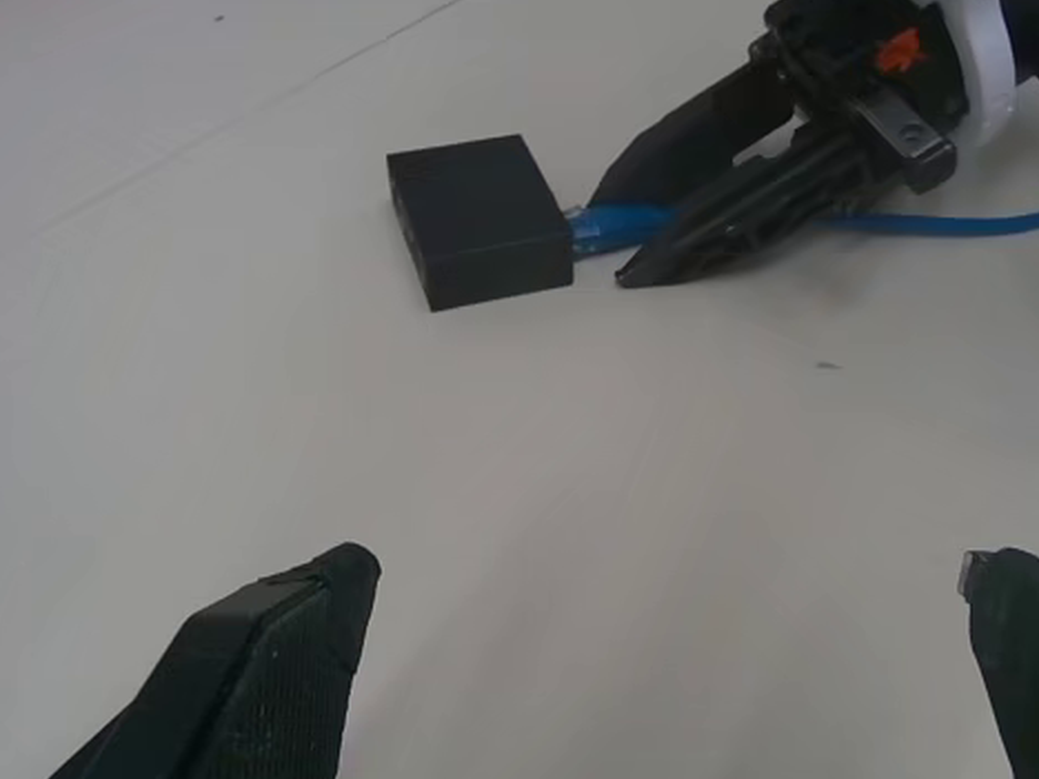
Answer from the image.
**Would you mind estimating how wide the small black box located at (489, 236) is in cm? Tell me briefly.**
Somewhere near 4.5 centimetres.

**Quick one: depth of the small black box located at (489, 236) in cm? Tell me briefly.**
Roughly 24.6 centimetres from the viewpoint.

